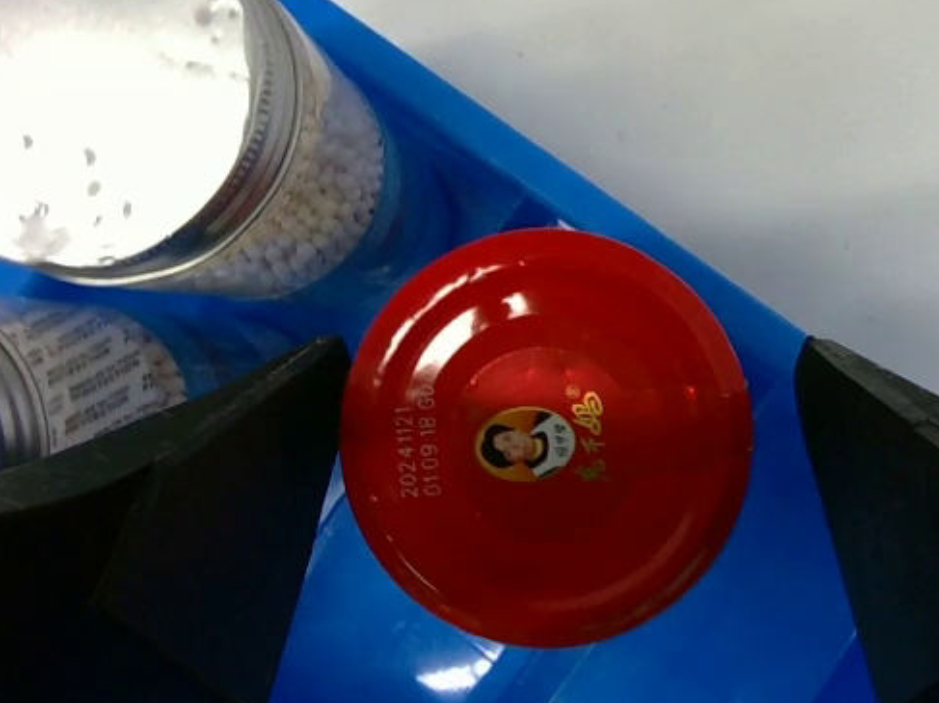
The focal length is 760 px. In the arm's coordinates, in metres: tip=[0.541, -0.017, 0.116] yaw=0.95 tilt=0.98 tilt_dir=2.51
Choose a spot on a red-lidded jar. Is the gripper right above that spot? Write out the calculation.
Red-lidded jar: at (546, 434)
Where the gripper would land: (568, 353)
Gap right in the image ≈ -0.003 m
Gap up in the image ≈ -0.012 m
Image right, in the arm's axes = (cos(yaw), sin(yaw)) = (cos(0.95), sin(0.95)) = (0.582, 0.813)
Image up, in the arm's axes = (-sin(yaw), cos(yaw)) = (-0.813, 0.582)
Move = gap right · image right + gap up · image up = -0.003 · (0.582, 0.813) + (-0.012) · (-0.813, 0.582) = (0.008, -0.009) m
Target = tip + move = (0.541, -0.017) + (0.008, -0.009) = (0.549, -0.026) m
Length of the move = √(0.008² + (-0.009)²) = 0.012 m
Lined up (within 0.02 m)? 0.012 < 0.02, so yes
